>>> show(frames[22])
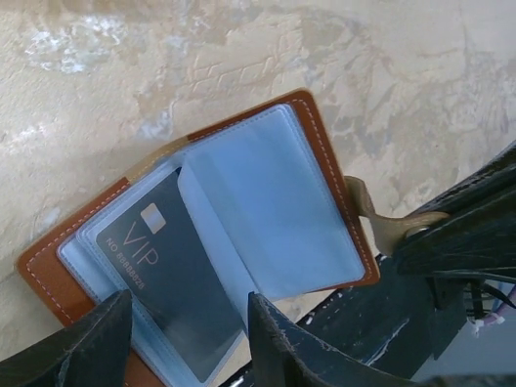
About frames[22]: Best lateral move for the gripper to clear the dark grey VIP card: right.
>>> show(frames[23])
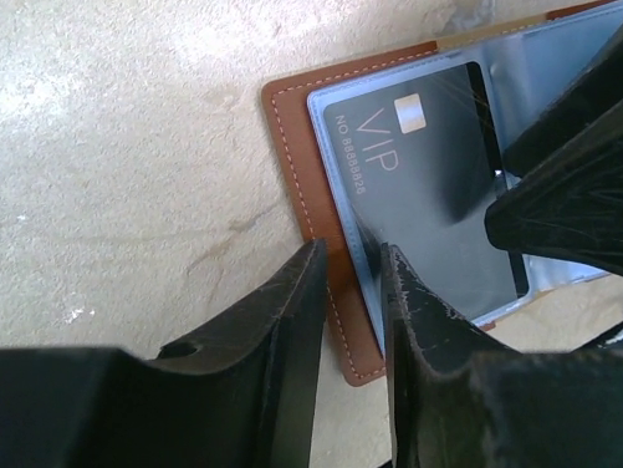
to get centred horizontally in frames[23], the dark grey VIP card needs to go left.
